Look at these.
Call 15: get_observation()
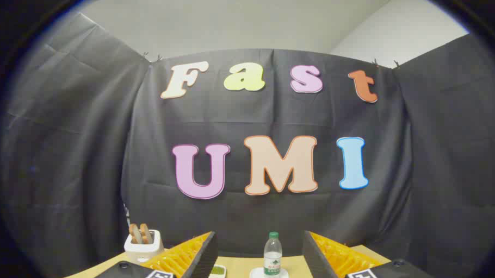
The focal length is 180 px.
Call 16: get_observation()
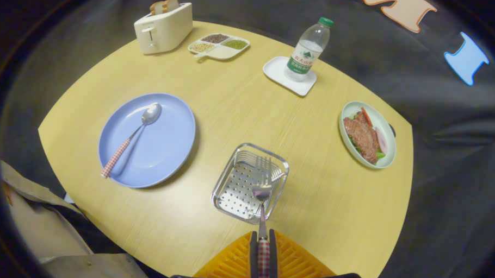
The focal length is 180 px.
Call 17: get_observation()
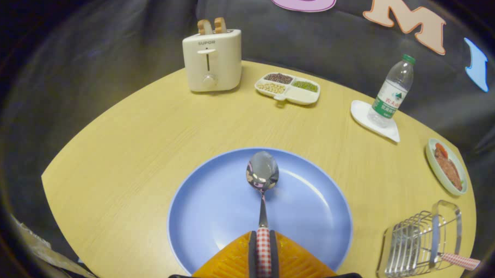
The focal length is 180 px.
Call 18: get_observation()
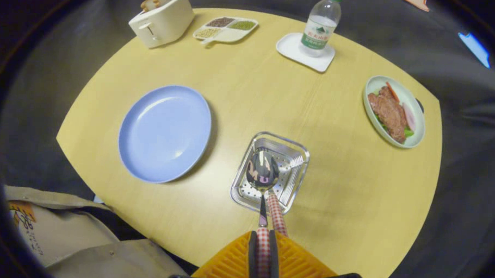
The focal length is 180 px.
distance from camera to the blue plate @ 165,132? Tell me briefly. The depth is 33.8 centimetres.
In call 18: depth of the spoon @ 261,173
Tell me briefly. The spoon @ 261,173 sits about 19.0 centimetres away.
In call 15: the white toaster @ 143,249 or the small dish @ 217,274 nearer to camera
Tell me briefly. It's the white toaster.
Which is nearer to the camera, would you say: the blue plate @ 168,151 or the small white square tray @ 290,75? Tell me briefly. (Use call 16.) The blue plate, it seems.
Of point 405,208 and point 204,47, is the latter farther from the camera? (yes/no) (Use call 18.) yes
